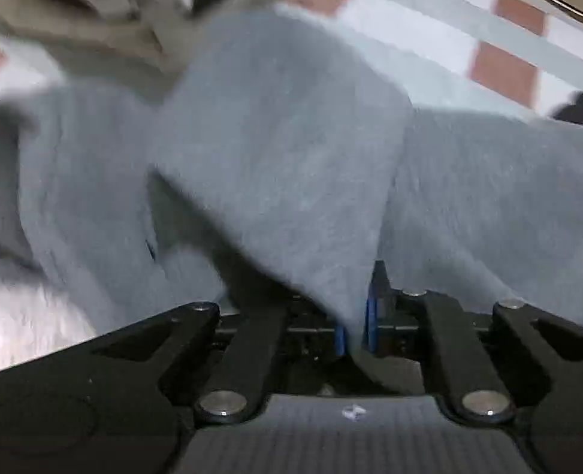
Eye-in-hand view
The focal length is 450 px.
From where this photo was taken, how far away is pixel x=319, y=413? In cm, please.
6.5 cm.
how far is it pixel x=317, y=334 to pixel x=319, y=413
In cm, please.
3.6 cm.
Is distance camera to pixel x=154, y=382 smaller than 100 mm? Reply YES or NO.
YES.
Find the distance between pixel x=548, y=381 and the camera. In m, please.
0.064 m.
